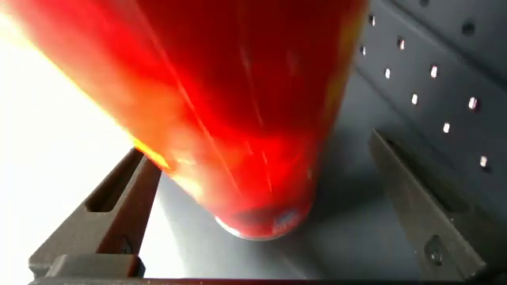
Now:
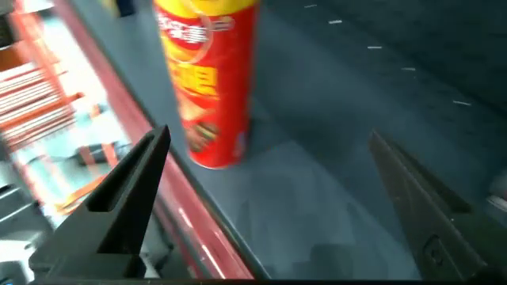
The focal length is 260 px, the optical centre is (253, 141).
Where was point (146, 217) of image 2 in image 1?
on the gripper
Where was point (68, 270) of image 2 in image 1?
on the gripper
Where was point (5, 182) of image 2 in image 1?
out of view
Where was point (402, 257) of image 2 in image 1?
out of view
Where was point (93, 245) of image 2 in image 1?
on the gripper
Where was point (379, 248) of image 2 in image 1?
out of view
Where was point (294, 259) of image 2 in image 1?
out of view
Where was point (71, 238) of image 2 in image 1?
on the gripper
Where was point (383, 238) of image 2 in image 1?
out of view
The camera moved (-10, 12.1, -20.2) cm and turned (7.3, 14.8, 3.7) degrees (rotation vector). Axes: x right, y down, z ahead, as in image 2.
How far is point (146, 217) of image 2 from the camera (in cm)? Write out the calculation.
In image 1: it moves with the camera, so can't triangulate
Estimated depth ≈ 9.6 cm
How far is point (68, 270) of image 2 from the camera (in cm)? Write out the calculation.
In image 1: it moves with the camera, so can't triangulate
Estimated depth ≈ 6.1 cm
